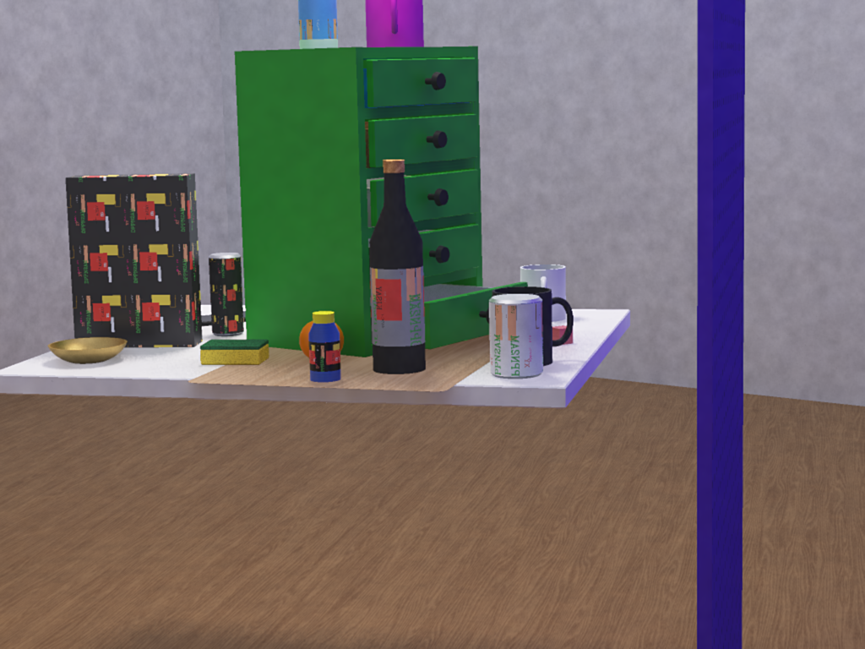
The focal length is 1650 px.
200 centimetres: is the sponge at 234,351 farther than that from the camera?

Yes

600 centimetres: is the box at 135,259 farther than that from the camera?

No

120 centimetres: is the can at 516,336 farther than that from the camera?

Yes

